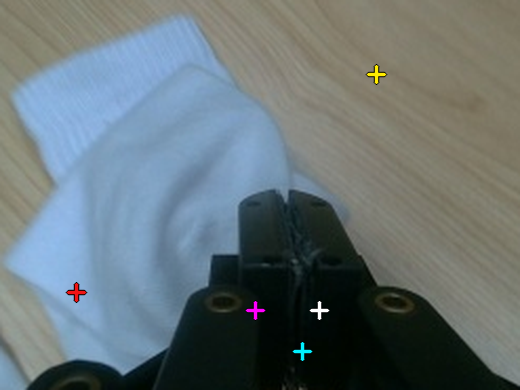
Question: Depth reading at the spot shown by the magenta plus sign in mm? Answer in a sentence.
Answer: In this image, the depth of the spot shown by the magenta plus sign is roughly 70 millimetres.

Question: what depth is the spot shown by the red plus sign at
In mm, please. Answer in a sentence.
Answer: Relative to the camera, the spot shown by the red plus sign sits at a depth of 121 millimetres.

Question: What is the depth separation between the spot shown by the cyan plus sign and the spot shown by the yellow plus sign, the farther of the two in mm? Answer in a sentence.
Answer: Compared with the spot shown by the cyan plus sign, the spot shown by the yellow plus sign is farther from the lens by 94 millimetres.

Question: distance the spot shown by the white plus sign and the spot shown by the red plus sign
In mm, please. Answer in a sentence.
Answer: In the real scene, the spot shown by the white plus sign and the spot shown by the red plus sign are separated by 74 millimetres, point to point.

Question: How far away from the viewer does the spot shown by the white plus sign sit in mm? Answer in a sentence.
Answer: The spot shown by the white plus sign has a depth from the camera of 78 millimetres.

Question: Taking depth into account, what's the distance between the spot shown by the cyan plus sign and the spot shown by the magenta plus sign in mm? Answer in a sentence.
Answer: A straight line from the spot shown by the cyan plus sign to the spot shown by the magenta plus sign would be 17 millimetres long.

